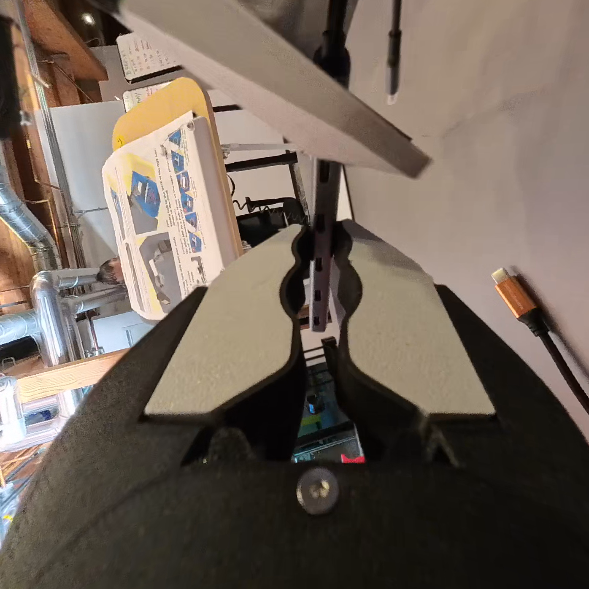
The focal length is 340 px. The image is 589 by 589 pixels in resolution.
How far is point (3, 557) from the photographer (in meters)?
0.05

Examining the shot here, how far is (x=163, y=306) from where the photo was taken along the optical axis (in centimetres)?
57.2

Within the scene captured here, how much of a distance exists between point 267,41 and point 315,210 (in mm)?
53

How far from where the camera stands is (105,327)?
407.6 cm

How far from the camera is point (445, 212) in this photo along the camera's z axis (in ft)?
0.74

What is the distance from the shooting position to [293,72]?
0.06 metres

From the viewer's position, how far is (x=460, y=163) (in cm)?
19.6

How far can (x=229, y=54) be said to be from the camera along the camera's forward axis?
6.0 centimetres

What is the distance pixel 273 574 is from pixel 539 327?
17.2cm

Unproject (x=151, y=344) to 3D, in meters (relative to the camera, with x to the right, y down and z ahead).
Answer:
(-0.032, 0.010, 0.081)

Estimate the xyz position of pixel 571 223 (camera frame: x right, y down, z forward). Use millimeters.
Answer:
(121, -32, 136)

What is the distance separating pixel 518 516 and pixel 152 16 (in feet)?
0.32

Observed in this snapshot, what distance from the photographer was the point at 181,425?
6.7cm

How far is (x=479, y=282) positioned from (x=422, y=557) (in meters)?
0.20

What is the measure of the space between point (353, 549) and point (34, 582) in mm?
39

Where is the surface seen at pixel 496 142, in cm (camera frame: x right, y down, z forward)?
(10.7, -8.1, 16.3)

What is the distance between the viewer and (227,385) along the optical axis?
7.2 cm
